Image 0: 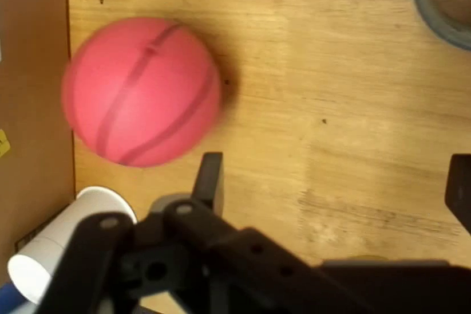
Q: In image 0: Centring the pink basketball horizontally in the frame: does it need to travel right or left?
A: right
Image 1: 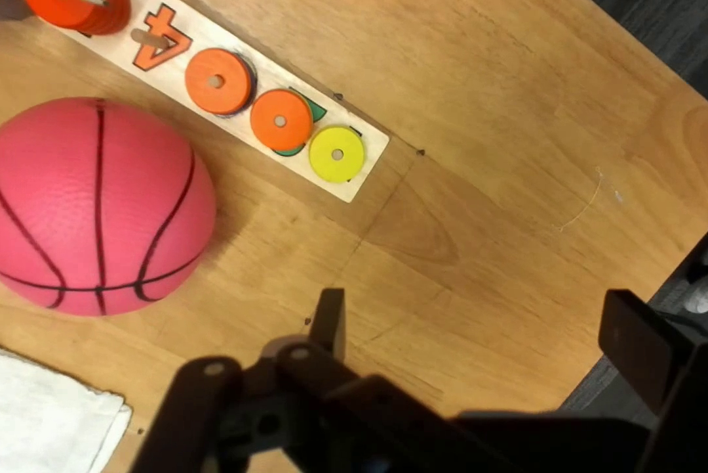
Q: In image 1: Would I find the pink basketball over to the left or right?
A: left
